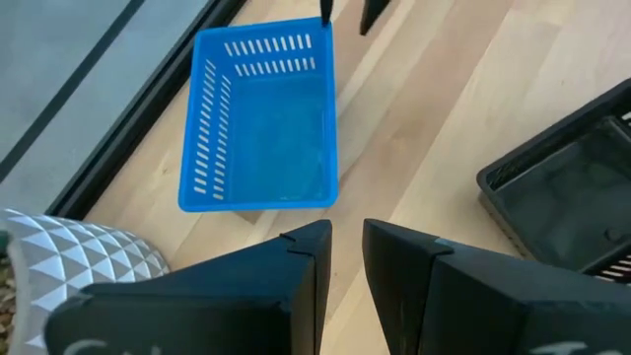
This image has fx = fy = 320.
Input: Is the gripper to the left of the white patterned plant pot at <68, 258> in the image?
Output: no
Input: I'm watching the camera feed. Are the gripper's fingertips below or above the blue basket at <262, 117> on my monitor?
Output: below
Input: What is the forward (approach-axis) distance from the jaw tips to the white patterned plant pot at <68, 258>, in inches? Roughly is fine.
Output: 2 in
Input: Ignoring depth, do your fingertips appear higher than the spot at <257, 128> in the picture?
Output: no
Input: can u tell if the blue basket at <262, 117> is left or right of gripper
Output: left
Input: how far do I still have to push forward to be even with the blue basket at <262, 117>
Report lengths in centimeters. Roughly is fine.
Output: 20 cm
